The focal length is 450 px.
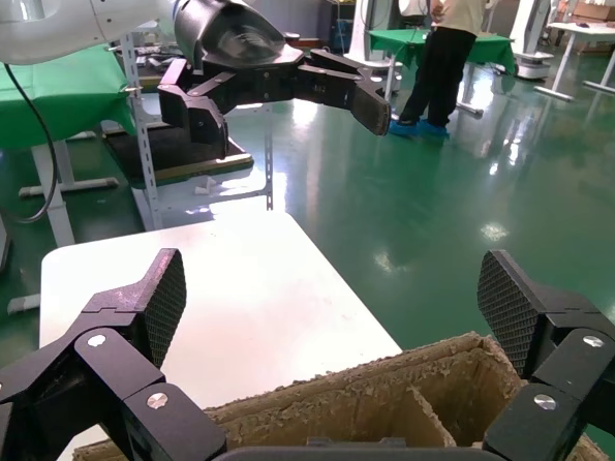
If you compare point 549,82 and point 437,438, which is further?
point 549,82

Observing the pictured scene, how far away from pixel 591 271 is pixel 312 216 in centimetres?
141.3

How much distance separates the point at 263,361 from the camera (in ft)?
2.540

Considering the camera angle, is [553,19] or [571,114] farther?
[553,19]

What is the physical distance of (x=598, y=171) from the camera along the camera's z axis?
3203 mm

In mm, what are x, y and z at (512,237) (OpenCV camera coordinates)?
(1090, 36, 2413)

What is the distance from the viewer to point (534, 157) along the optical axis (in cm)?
334.6

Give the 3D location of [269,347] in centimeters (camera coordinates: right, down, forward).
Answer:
(-6.9, 20.9, 79.9)

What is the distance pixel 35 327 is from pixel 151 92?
3.104 feet

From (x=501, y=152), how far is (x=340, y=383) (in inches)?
133.86

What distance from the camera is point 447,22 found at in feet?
10.400

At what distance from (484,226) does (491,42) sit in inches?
80.47

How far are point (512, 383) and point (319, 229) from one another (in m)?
1.969

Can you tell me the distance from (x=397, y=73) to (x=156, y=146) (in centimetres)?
291.0

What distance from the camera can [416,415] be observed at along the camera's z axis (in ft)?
1.327

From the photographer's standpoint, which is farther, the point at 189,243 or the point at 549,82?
the point at 549,82

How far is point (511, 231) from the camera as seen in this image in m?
2.468

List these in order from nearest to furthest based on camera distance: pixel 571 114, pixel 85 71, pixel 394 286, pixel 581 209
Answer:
pixel 85 71 < pixel 394 286 < pixel 581 209 < pixel 571 114

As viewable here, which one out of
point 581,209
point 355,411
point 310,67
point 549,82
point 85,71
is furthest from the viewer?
point 549,82

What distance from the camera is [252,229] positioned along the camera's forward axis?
3.647 feet

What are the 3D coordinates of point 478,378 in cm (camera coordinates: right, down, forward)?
(17.2, 15.0, 45.6)

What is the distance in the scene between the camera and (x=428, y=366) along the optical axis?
0.429 meters

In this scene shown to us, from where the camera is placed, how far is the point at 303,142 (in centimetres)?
343.0
